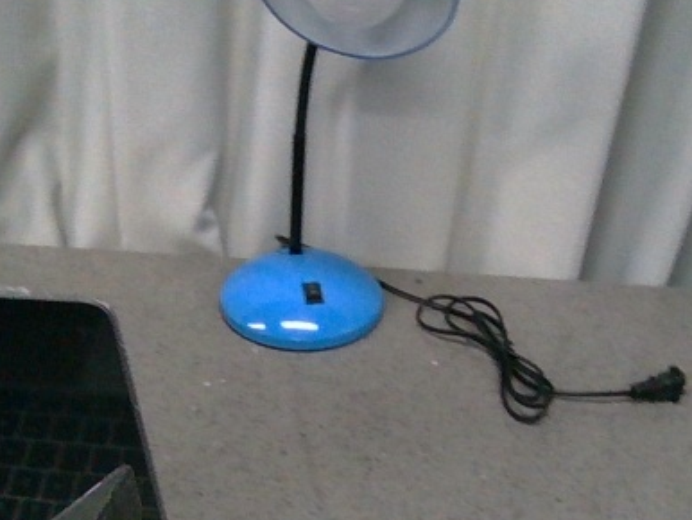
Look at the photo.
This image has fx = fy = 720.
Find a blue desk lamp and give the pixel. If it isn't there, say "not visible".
column 302, row 302
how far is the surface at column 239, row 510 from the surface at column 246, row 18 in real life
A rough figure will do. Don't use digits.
fifteen inches
